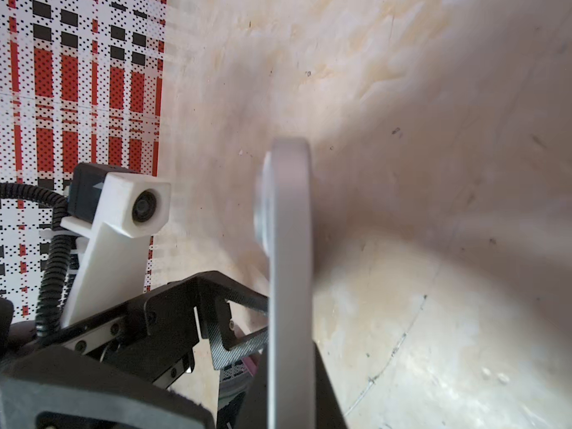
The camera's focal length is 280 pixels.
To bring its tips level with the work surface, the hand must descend 2.6 inches.
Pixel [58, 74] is 5.7 inches above the work surface.
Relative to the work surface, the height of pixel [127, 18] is 1.9 inches.
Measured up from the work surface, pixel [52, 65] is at 6.0 inches.
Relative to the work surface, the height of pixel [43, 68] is 6.5 inches.
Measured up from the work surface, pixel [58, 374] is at 5.0 inches.
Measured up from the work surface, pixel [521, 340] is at 0.0 inches.
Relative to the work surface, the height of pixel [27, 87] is 7.2 inches.
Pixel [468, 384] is 0.0 inches above the work surface.
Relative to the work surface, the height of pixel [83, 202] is 4.6 inches.
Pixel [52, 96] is 6.0 inches above the work surface.
